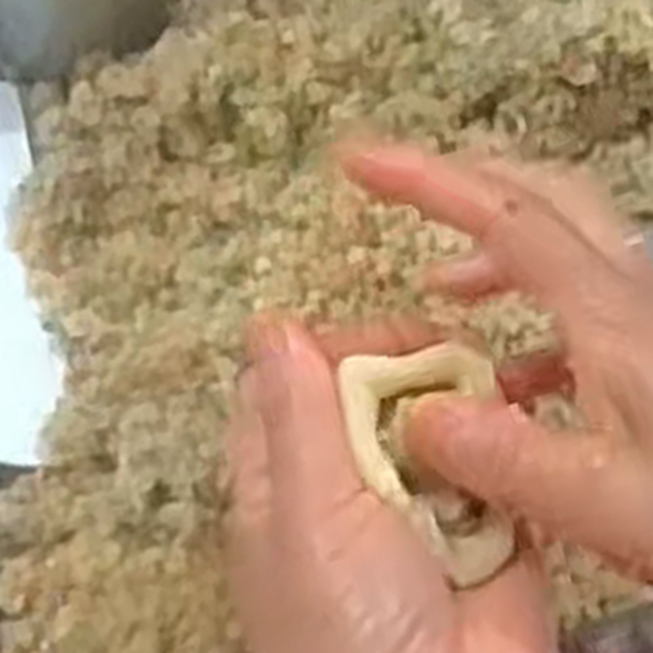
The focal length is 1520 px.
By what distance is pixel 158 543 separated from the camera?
0.50 meters

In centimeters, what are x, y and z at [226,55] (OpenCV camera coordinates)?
(-3.7, -9.8, 55.2)

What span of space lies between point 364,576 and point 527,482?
42 millimetres

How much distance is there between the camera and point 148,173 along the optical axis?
560mm

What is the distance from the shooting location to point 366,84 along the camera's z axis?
1.876 feet

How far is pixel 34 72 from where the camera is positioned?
59.1 centimetres

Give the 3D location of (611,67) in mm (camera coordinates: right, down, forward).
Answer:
(100, -91, 527)

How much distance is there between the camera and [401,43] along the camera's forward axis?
56.7 cm

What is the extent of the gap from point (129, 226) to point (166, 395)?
0.07 metres

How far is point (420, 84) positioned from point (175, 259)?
0.357 feet

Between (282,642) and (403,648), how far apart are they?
33mm

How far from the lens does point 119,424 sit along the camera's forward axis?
20.44 inches

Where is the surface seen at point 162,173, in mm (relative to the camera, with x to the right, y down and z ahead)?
(-60, -56, 561)

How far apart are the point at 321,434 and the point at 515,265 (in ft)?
0.20

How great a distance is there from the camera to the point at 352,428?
0.38 meters

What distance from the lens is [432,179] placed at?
0.37 meters

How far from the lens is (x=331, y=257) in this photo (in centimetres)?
53.7
